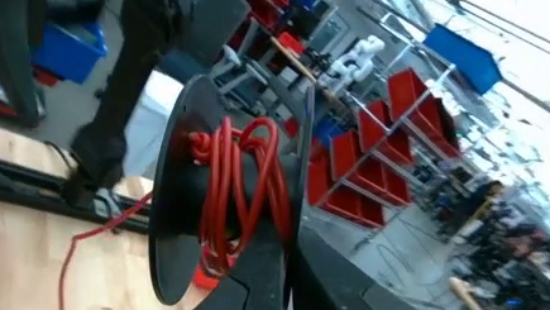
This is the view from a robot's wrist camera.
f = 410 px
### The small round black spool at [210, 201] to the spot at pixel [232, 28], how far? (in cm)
310 cm

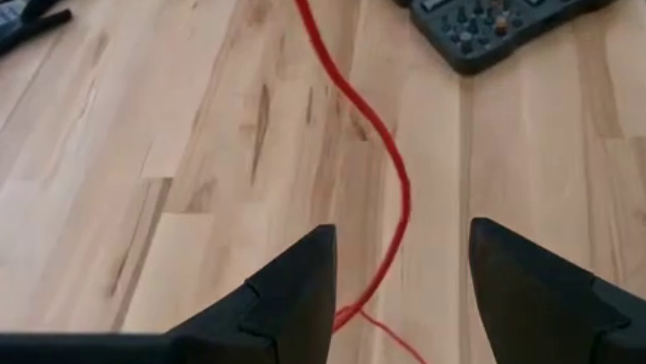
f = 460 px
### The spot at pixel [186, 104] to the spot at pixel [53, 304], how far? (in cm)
19 cm

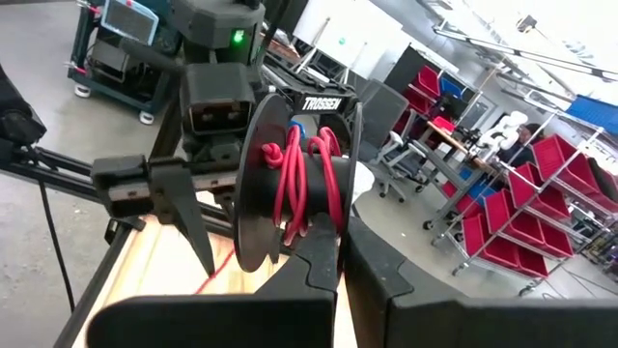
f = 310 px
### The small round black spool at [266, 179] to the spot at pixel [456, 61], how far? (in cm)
602 cm

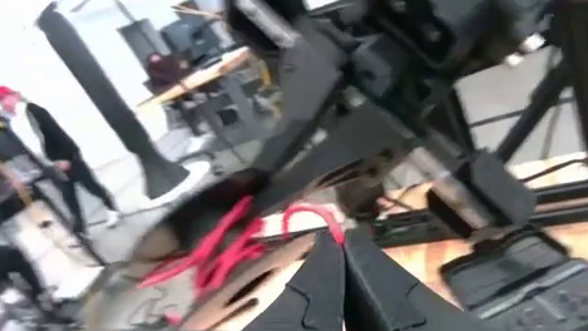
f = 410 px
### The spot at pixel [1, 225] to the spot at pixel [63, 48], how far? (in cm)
139 cm

